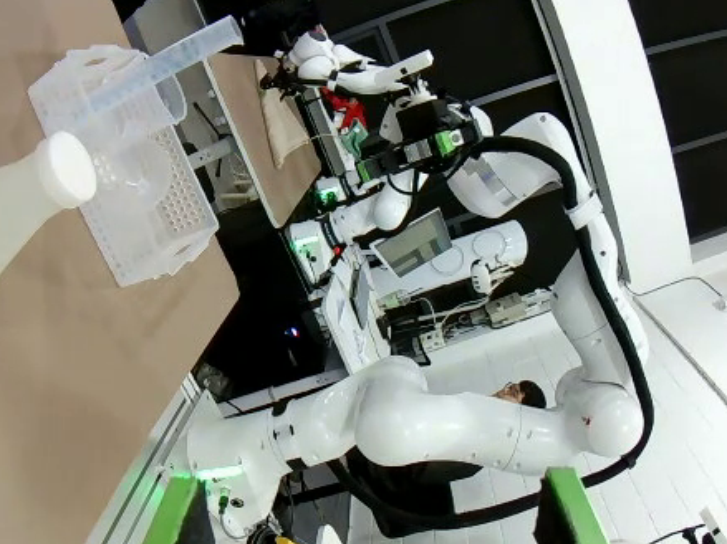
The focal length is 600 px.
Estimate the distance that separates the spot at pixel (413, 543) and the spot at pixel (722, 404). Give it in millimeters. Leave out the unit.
2004
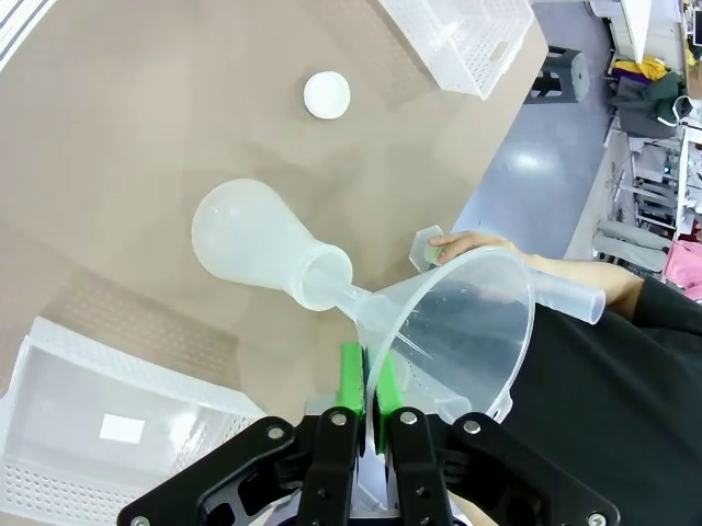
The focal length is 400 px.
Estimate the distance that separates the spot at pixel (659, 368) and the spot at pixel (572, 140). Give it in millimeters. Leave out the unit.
2763
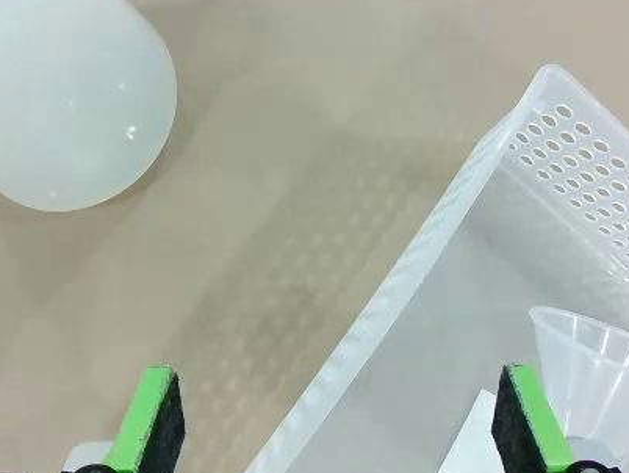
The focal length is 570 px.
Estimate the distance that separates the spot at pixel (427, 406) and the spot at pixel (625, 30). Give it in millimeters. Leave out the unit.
267
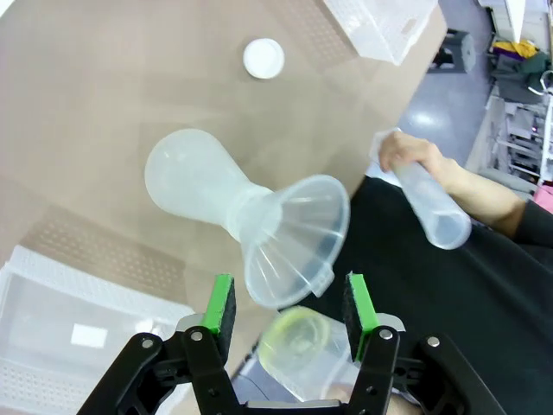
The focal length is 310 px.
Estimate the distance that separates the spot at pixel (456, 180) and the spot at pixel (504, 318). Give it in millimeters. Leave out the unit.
223
